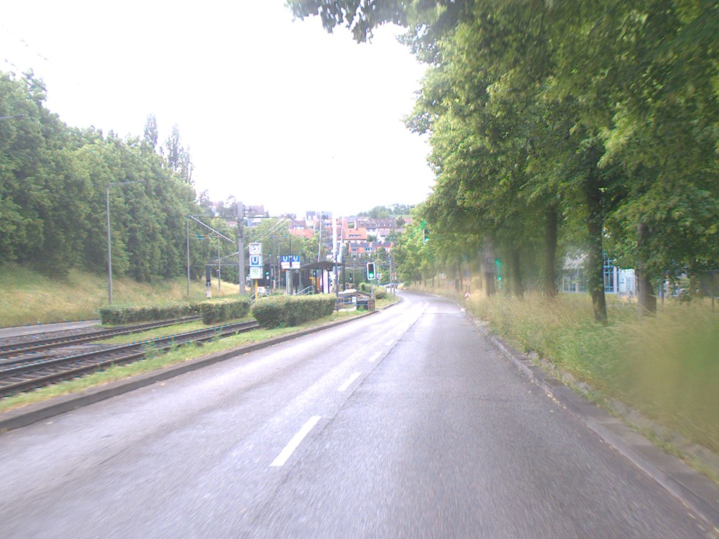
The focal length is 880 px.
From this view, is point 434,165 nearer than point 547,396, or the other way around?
point 547,396

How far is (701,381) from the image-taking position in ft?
25.9

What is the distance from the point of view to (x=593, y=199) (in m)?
18.0

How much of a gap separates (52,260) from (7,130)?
14342 mm

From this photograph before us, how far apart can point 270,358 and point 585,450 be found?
13339 millimetres

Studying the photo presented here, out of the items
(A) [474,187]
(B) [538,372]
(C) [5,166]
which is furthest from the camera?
(C) [5,166]

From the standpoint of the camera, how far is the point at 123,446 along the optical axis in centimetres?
928

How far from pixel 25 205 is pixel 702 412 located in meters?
66.4

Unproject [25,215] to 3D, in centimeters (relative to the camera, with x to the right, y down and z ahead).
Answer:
(-2505, -386, 6857)

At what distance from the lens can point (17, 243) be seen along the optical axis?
207 feet

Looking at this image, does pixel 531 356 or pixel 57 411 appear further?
pixel 531 356

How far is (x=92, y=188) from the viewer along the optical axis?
7725cm

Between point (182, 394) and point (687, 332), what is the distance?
8.20 meters

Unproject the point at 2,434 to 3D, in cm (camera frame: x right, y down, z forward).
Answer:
(-381, 169, 974)

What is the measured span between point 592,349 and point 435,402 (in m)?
2.43

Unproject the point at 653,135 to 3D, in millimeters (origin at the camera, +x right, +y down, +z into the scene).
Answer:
(4036, -1762, 11854)

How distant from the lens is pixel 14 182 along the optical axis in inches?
2605

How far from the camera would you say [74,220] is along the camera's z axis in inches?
2943

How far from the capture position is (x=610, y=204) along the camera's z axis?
55.9 ft

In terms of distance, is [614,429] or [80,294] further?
[80,294]

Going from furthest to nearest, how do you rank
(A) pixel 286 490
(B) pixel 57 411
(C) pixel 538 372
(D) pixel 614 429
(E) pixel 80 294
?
(E) pixel 80 294, (C) pixel 538 372, (B) pixel 57 411, (D) pixel 614 429, (A) pixel 286 490

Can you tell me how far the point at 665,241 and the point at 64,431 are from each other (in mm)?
10910

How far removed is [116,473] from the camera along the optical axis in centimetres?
768
